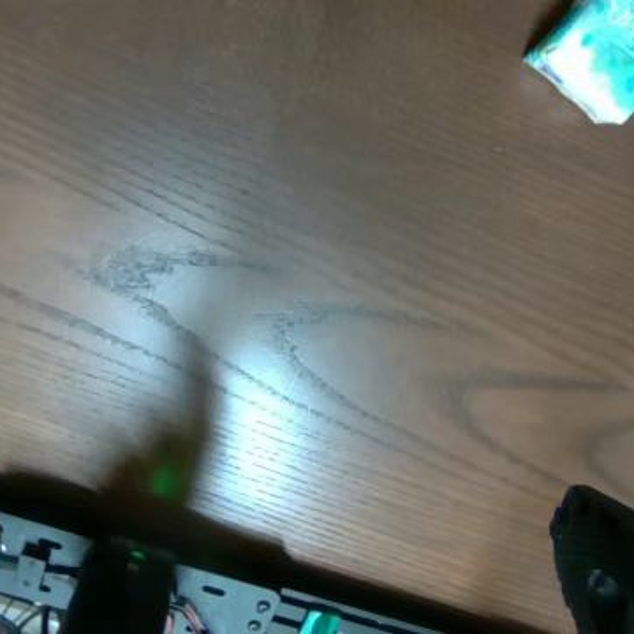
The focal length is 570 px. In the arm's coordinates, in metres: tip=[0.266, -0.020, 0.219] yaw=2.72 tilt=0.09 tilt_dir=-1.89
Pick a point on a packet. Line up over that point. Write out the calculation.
Packet: pixel (620, 43)
Going straight down, the gripper lands at: (273, 226)
Error right in the picture ≈ 0.150 m
Error up in the picture ≈ 0.089 m
Picture right, in the arm's axes = (cos(yaw), sin(yaw)) = (cos(2.72), sin(2.72)) = (-0.912, 0.409)
Picture up, in the arm's axes = (-sin(yaw), cos(yaw)) = (-0.409, -0.912)
Move = error right × picture right + error up × picture up = 0.150 × (-0.912, 0.409) + 0.089 × (-0.409, -0.912) = (-0.173, -0.020) m
Target = tip + move = (0.266, -0.020) + (-0.173, -0.020) = (0.093, -0.040) m
Length of the move = √((-0.173)² + (-0.020)²) = 0.174 m
Lined up to begin with (within 0.02 m)? 0.174 ≥ 0.02, so no
